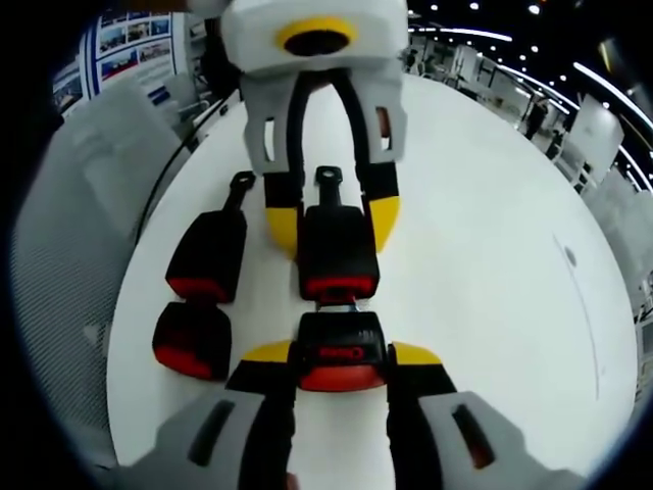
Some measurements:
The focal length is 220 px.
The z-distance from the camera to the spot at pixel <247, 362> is 0.080 meters.
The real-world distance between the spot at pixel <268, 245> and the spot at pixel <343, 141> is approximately 0.204 meters.
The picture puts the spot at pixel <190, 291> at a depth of 0.126 meters.
